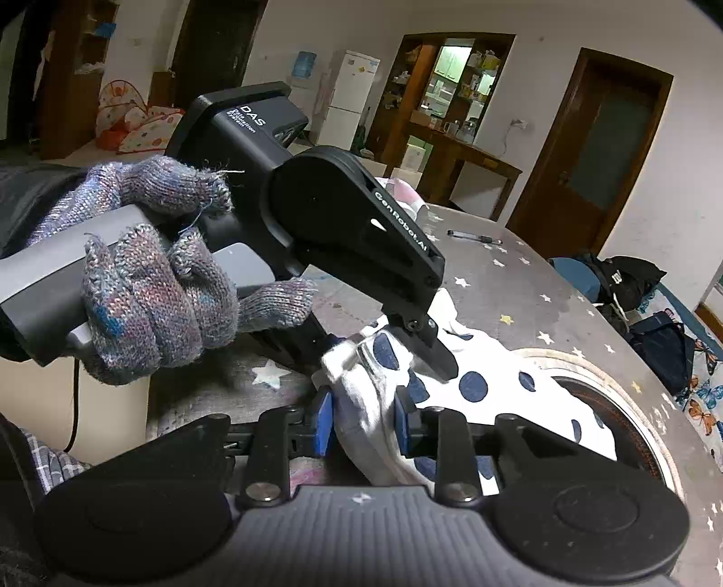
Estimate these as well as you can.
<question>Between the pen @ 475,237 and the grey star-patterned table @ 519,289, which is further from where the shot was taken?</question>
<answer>The pen.</answer>
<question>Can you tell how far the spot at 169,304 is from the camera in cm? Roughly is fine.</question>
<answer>10 cm.</answer>
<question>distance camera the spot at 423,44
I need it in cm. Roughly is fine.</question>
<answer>352 cm.</answer>
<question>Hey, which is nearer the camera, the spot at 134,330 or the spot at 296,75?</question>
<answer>The spot at 134,330.</answer>
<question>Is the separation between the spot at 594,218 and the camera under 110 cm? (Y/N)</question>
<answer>N.</answer>
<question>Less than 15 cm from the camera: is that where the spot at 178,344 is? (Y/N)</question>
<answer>Y.</answer>
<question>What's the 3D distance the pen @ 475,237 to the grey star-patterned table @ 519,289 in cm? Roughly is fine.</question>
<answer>16 cm.</answer>
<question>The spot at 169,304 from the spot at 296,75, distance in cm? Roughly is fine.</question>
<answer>506 cm.</answer>
